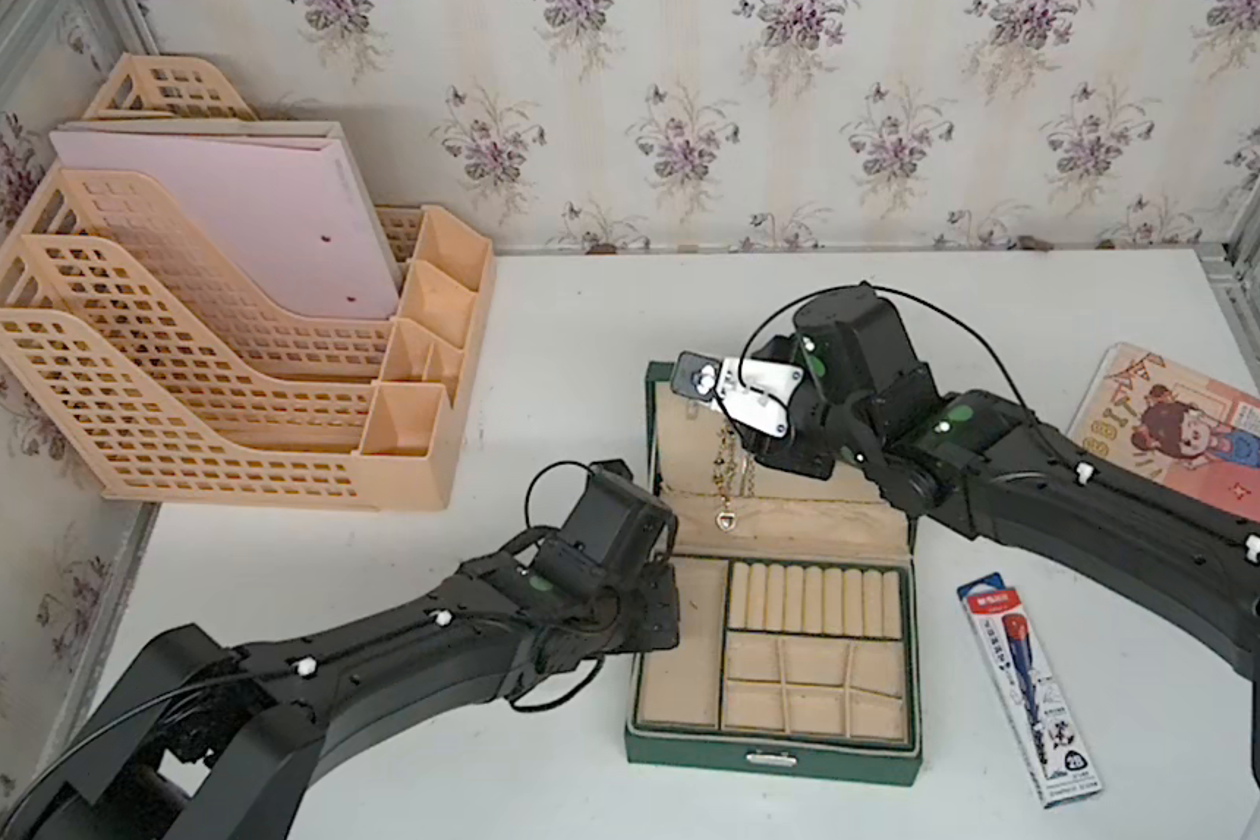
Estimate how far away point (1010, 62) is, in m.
1.105
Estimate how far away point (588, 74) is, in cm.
110.8
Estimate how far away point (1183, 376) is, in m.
1.123
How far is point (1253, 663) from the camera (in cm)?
47.2
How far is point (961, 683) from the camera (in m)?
0.903
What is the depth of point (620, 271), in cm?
124.0
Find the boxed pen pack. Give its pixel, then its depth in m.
(1061, 768), 0.850 m
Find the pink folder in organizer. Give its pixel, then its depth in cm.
(301, 235), 97.0 cm
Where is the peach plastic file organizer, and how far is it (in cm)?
(120, 324), 95.3 cm
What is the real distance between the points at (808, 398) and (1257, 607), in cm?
33.7
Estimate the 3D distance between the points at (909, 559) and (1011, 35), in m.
0.541
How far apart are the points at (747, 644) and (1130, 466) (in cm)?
42.9
